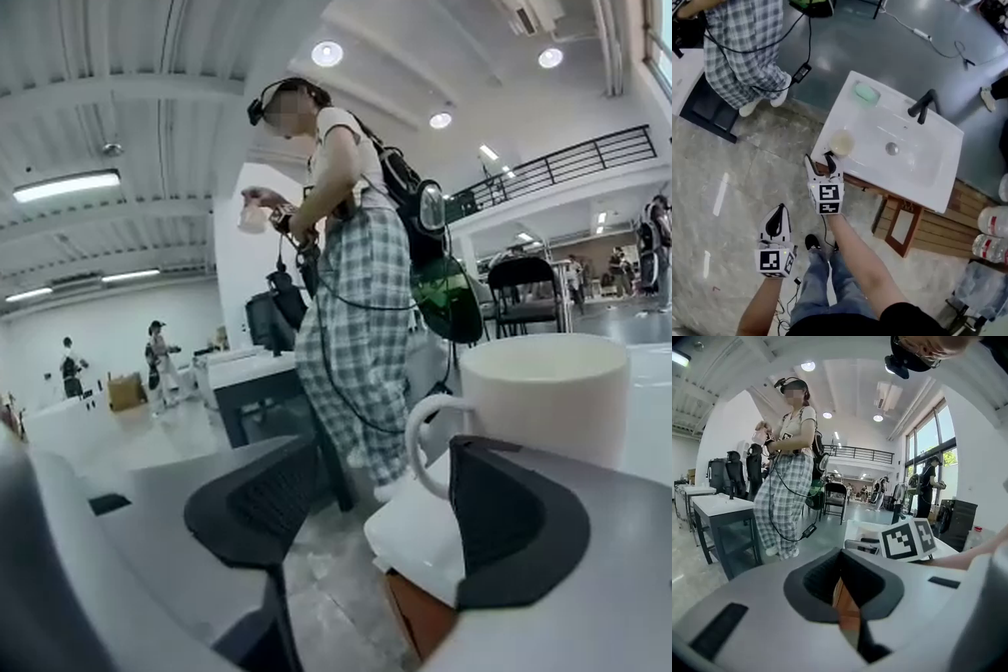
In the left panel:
Can you tell how far pixel (307,278) is from the camera?
a) 1.559 metres b) 4.414 metres c) 2.623 metres
-> a
Can you tell how far pixel (326,499) is from the camera?
a) 0.693 metres b) 1.084 metres
-> b
Can you tell how far pixel (215,387) is from the camera?
a) 0.745 metres b) 1.896 metres c) 1.188 metres d) 3.027 metres
-> a
